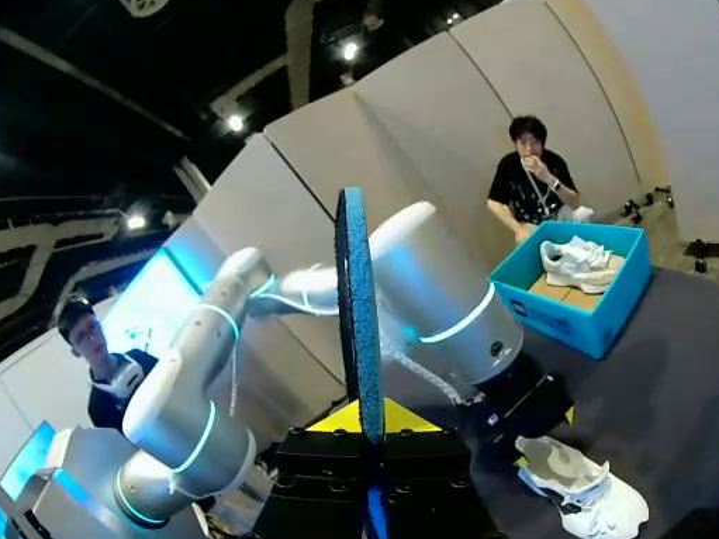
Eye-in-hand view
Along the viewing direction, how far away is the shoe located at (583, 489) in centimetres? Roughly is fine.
Approximately 24 centimeters.
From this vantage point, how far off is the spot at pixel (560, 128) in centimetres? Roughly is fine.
Approximately 158 centimeters.
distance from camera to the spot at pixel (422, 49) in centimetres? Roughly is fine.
Approximately 157 centimeters.
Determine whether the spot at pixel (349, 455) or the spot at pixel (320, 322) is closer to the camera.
The spot at pixel (349, 455).
